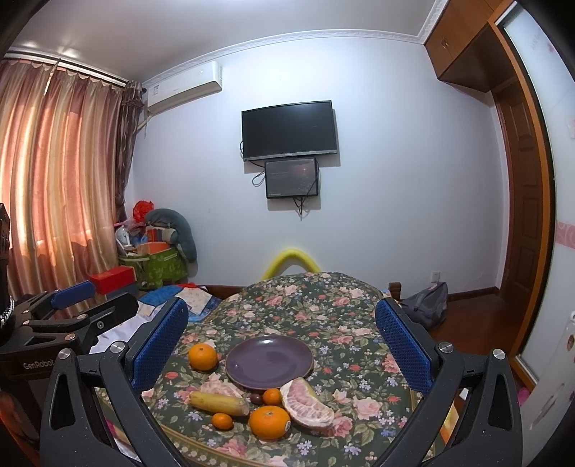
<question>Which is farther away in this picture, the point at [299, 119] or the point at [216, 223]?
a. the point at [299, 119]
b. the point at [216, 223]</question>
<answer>b</answer>
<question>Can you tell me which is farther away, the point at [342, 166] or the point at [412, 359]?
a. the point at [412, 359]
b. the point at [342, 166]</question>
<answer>b</answer>
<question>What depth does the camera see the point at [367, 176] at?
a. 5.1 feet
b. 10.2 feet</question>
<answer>a</answer>
